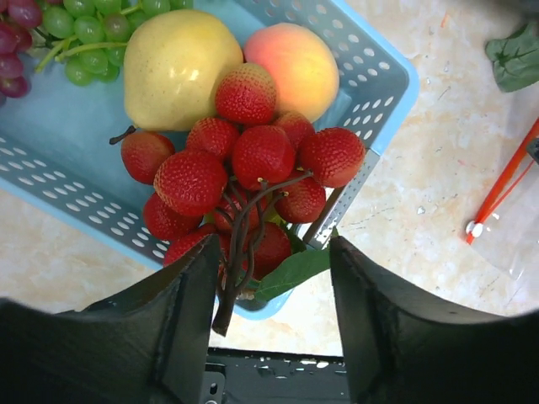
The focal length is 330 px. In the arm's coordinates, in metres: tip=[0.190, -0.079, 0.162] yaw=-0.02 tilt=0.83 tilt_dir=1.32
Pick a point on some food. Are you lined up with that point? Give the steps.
Food: at (253, 160)
Going straight down, the gripper lands at: (260, 232)
Error right in the image ≈ -0.005 m
Error up in the image ≈ 0.040 m
Image right, in the arm's axes = (cos(yaw), sin(yaw)) = (cos(-0.02), sin(-0.02)) = (1.000, -0.020)
Image up, in the arm's axes = (-sin(yaw), cos(yaw)) = (0.020, 1.000)
Move = error right × image right + error up × image up = -0.005 × (1.000, -0.020) + 0.040 × (0.020, 1.000) = (-0.004, 0.040) m
Goal = tip + move = (0.190, -0.079) + (-0.004, 0.040) = (0.186, -0.039) m
Length of the move = √((-0.004)² + 0.040²) = 0.040 m
Lined up (within 0.02 m)? 0.040 ≥ 0.02, so no
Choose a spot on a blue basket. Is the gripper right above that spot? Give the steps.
Blue basket: at (379, 76)
Going straight down, the gripper lands at: (260, 232)
Error right in the image ≈ 0.101 m
Error up in the image ≈ 0.107 m
Image right, in the arm's axes = (cos(yaw), sin(yaw)) = (cos(-0.02), sin(-0.02)) = (1.000, -0.020)
Image up, in the arm's axes = (-sin(yaw), cos(yaw)) = (0.020, 1.000)
Move = error right × image right + error up × image up = 0.101 × (1.000, -0.020) + 0.107 × (0.020, 1.000) = (0.103, 0.105) m
Goal = tip + move = (0.190, -0.079) + (0.103, 0.105) = (0.293, 0.026) m
Length of the move = √(0.103² + 0.105²) = 0.147 m
Lined up (within 0.02 m)? 0.147 ≥ 0.02, so no
